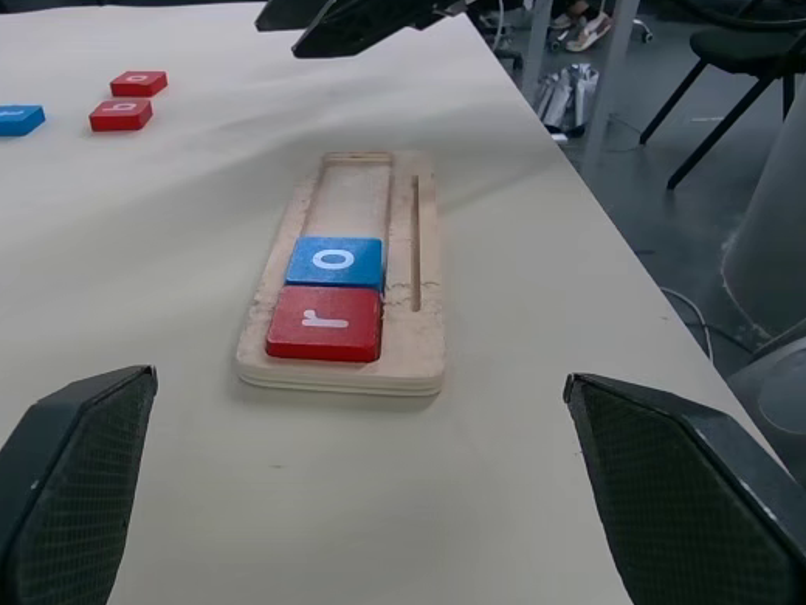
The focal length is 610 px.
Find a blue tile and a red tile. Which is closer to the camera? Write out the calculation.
Blue tile: at (340, 262), depth ~ 20.5 cm
Red tile: at (329, 324), depth ~ 17.8 cm
Depths: 17.8 < 20.5
Closer: red tile
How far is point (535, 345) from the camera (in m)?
0.186
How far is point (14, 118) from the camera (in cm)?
35.7
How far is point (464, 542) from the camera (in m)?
0.131
